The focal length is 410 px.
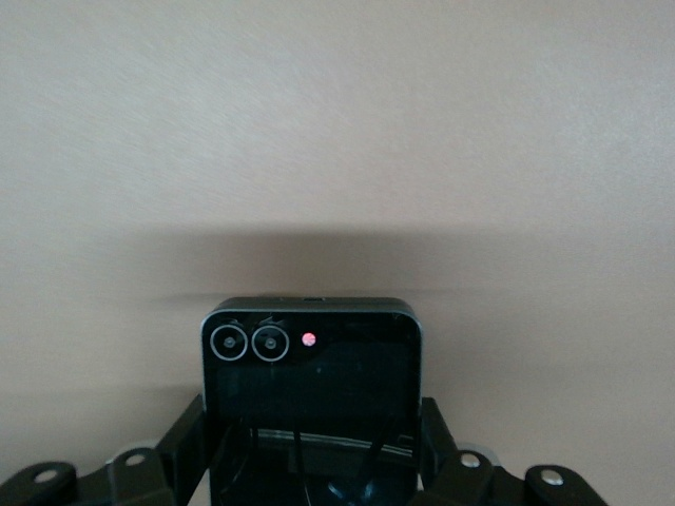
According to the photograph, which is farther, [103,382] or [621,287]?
[621,287]

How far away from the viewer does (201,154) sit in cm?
16.4

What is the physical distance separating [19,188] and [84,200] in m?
0.023

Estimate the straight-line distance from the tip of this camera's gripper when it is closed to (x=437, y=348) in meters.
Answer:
0.063

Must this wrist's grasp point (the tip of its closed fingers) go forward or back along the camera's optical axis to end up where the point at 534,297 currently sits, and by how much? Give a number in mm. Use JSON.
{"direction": "forward", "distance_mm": 26}

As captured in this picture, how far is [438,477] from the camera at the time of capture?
0.336 feet

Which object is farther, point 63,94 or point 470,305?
point 470,305

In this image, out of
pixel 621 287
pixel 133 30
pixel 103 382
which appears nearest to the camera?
pixel 133 30

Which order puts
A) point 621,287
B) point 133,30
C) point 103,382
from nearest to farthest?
point 133,30 → point 103,382 → point 621,287

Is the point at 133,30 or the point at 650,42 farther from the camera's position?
the point at 650,42

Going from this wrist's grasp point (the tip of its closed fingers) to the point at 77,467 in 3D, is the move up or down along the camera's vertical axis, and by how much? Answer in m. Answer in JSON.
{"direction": "down", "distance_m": 0.030}

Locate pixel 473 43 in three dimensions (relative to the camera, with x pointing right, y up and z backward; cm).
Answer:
(5.6, 9.0, -17.0)

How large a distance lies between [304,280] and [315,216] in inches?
1.11

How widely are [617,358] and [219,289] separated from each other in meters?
0.196

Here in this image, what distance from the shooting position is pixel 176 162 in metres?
0.163

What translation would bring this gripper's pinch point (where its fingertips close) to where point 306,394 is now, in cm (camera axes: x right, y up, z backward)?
(-0.1, 1.7, 3.0)

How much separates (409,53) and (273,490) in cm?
17.3

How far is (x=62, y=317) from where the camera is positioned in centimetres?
16.6

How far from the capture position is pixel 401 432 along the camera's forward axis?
0.444ft

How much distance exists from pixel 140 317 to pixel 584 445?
228 mm

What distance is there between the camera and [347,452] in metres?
0.136

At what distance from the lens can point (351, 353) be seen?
0.134 m

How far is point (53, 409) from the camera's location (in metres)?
0.172

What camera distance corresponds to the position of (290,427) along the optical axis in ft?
0.441

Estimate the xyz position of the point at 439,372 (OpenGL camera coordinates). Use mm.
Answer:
(46, -53, -189)

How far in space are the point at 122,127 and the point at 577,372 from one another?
233 millimetres

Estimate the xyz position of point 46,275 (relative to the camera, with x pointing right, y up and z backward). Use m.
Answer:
(-0.118, -0.007, -0.163)
